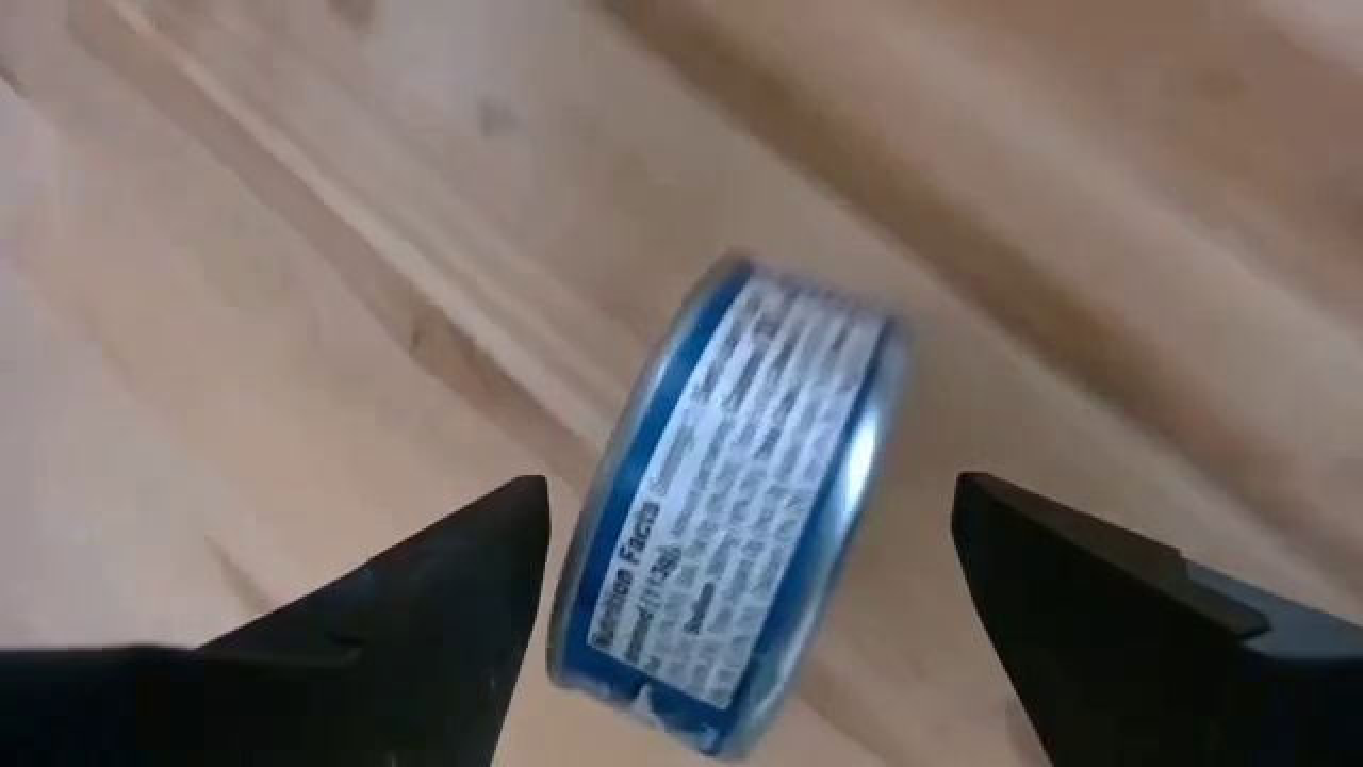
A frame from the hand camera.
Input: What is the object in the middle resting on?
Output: It is resting on a wooden surface.
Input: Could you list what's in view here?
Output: A blue and silver can, a wooden surface, two dark gripper fingers
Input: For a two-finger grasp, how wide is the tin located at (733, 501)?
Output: 36 mm
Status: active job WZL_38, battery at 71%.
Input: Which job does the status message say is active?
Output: The active job is WZL_38.
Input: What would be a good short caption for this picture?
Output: Gripper reaching for a blue can
